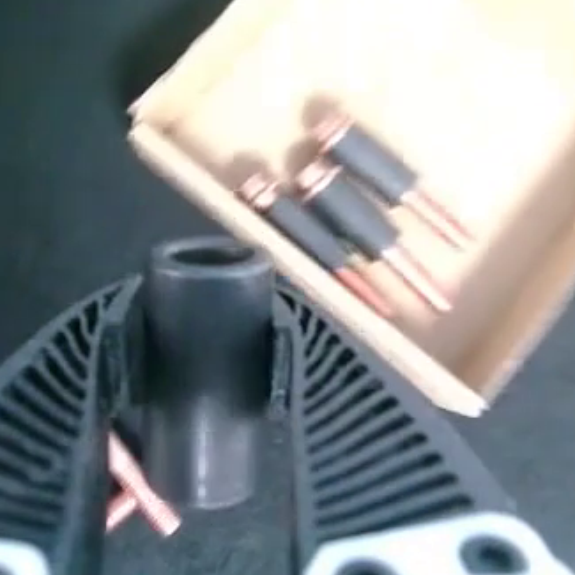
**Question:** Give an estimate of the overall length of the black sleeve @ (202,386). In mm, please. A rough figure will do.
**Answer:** 42 millimeters.

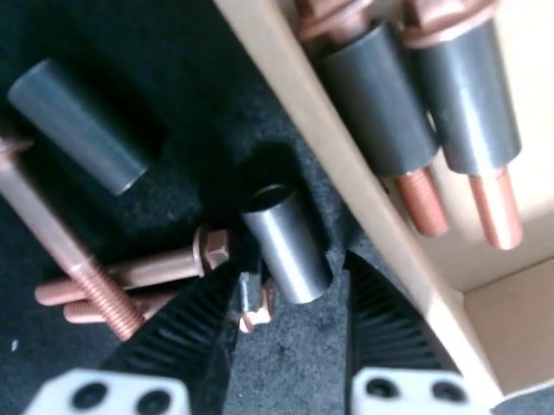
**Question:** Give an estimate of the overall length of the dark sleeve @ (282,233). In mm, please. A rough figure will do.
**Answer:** 40 millimeters.

